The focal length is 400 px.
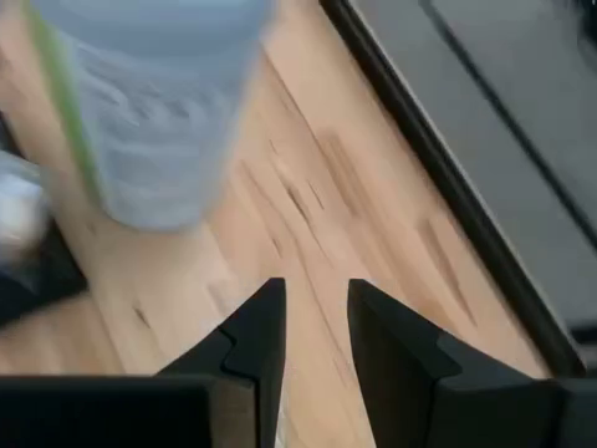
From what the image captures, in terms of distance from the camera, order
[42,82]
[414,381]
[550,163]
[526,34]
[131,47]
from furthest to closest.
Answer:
[526,34], [550,163], [42,82], [131,47], [414,381]

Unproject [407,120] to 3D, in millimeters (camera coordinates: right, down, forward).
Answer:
(111, -106, 418)

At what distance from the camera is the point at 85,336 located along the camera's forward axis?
26.5cm

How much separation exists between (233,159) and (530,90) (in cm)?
218.6

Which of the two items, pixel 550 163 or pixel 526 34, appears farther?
pixel 526 34

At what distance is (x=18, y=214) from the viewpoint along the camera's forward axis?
0.682ft

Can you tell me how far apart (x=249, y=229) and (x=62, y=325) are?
0.151 m

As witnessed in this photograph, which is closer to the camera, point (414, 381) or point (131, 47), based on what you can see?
point (414, 381)

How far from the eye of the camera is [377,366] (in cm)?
8.1

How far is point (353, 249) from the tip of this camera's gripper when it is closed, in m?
0.250

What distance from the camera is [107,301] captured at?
27.7 cm

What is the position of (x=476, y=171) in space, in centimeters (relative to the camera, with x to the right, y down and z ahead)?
(74.8, -22.2, 172.8)

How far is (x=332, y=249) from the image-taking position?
349mm

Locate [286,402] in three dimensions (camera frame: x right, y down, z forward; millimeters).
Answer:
(-9, 129, 290)

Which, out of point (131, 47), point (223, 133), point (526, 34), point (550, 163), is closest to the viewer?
point (131, 47)

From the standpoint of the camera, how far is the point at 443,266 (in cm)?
37.8

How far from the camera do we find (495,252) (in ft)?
1.285

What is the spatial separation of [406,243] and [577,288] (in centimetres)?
163.0

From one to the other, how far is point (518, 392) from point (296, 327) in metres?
0.280

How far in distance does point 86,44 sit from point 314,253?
0.778 feet

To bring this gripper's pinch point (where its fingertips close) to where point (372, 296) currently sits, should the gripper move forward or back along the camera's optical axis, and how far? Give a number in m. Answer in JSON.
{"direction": "back", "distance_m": 0.018}

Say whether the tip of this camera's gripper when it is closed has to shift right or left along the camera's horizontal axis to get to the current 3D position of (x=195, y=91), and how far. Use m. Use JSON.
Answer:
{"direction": "left", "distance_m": 0.048}

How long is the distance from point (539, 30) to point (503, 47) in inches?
14.00

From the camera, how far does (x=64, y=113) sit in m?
0.215

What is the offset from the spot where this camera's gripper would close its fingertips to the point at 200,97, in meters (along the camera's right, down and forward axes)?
(-0.047, -0.073, 0.061)

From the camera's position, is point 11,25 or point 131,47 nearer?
point 131,47

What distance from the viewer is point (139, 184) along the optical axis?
231 mm
